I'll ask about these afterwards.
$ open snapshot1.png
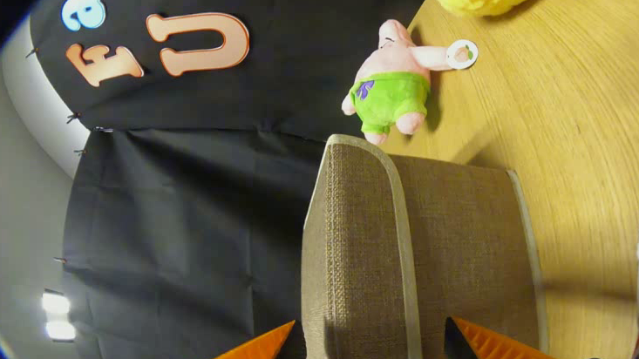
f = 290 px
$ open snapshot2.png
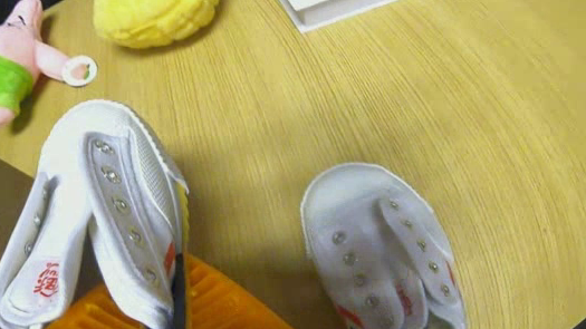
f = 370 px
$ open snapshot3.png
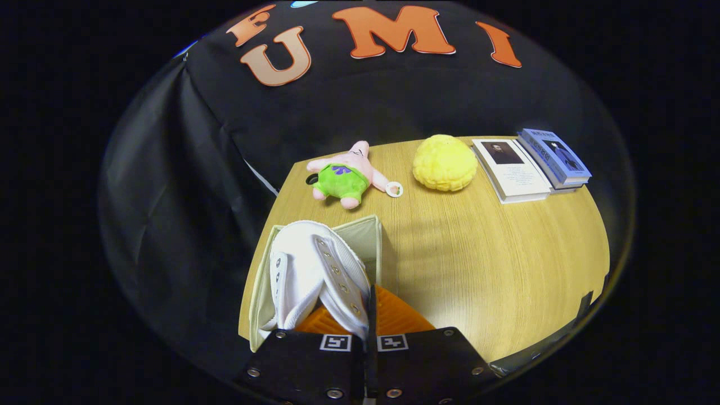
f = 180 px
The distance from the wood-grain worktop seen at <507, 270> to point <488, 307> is 9 centimeters.
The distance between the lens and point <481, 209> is 38 centimeters.
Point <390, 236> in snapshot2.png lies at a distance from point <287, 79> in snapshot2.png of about 20 centimeters.
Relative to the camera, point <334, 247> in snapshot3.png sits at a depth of 15 centimeters.
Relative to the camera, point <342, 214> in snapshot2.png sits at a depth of 24 centimeters.
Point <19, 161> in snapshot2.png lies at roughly 36 centimeters from the camera.
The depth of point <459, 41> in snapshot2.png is 33 centimeters.
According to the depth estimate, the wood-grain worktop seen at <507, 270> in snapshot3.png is 27 centimeters from the camera.
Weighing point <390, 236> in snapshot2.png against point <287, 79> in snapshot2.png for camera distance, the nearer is point <390, 236> in snapshot2.png.
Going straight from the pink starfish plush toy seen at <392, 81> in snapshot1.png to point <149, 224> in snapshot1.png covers 105 centimeters.
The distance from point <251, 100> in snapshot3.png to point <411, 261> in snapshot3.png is 93 centimeters.
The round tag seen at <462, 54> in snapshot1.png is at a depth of 34 centimeters.
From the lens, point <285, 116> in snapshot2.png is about 33 centimeters away.
